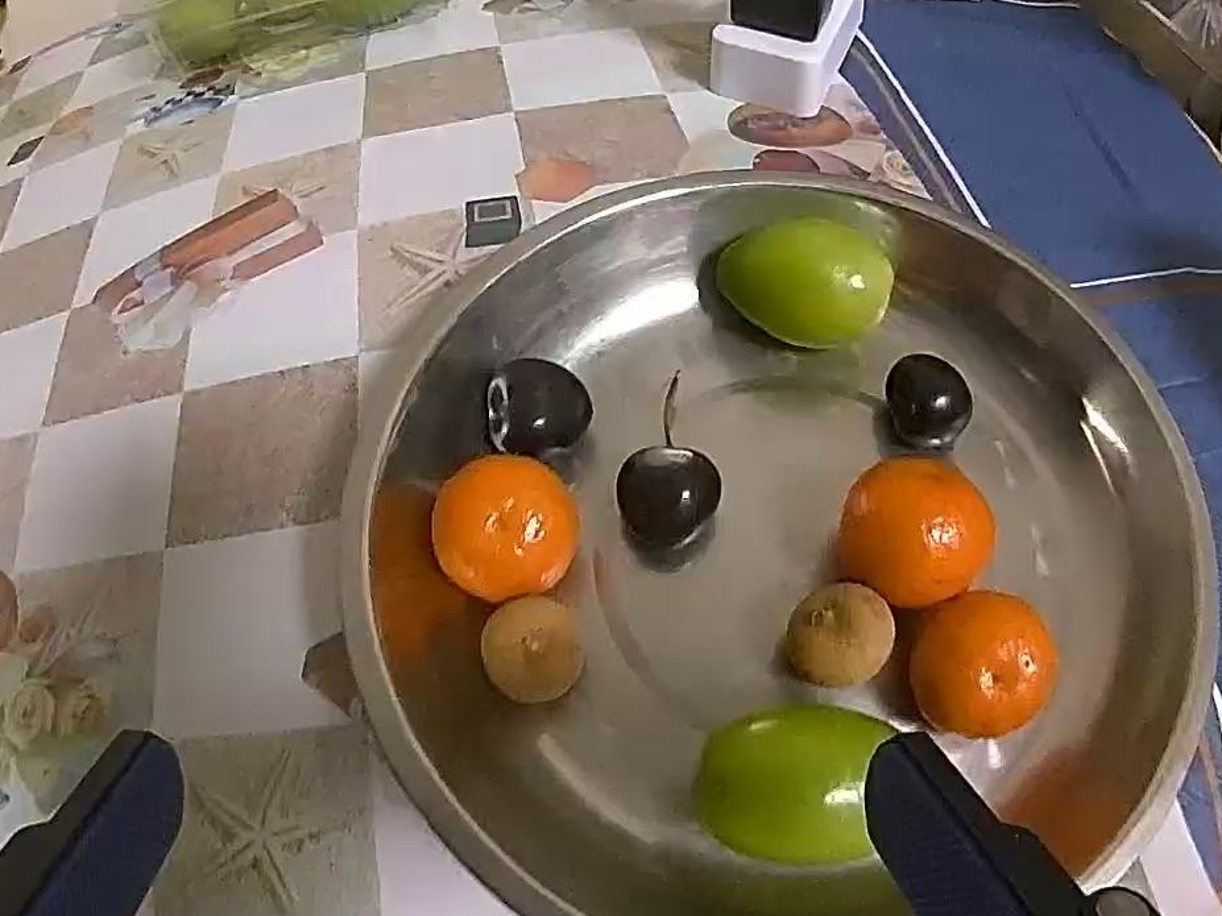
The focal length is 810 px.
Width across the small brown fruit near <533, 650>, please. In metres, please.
approximately 0.024 m
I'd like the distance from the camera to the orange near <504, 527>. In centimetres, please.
approximately 19.5 cm
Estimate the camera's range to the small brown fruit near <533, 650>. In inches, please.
approximately 7.4 in
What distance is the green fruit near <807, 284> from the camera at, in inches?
approximately 8.5 in
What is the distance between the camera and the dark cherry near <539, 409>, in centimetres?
approximately 22.0 cm
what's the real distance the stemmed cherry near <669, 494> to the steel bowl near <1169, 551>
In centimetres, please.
approximately 14.5 cm
